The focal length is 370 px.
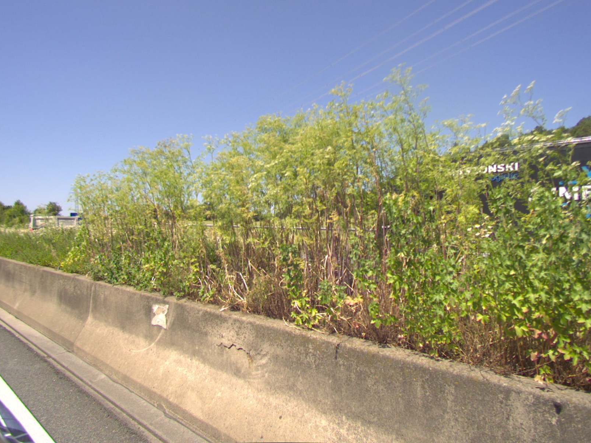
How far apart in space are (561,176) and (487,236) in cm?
55

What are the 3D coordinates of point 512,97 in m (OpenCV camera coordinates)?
(1.34, -0.74, 2.32)

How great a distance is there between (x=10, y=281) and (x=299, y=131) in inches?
273

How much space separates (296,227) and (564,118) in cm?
171

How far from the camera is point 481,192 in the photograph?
2.39 m

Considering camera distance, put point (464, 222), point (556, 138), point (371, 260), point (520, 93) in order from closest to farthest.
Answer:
1. point (556, 138)
2. point (520, 93)
3. point (464, 222)
4. point (371, 260)

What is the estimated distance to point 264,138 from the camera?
410 cm

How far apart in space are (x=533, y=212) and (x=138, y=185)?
3.92m

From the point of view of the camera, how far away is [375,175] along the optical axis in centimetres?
318

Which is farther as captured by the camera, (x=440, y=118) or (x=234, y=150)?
(x=234, y=150)

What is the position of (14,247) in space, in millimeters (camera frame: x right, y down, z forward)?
(-6212, 557, 7940)

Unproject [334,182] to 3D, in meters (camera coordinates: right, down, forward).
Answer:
(0.32, -0.31, 3.03)

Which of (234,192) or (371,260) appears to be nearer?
(234,192)

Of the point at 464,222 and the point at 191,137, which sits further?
the point at 191,137

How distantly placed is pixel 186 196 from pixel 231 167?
0.91 m

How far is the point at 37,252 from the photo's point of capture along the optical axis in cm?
652

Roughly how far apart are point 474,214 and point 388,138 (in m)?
1.06

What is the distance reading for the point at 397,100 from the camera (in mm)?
2329

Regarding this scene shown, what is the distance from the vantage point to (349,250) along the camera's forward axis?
9.76 feet

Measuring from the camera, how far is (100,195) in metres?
4.92

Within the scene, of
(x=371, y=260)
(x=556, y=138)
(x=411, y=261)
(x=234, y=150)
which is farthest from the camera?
(x=234, y=150)

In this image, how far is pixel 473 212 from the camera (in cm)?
235

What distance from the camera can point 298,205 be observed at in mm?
2689
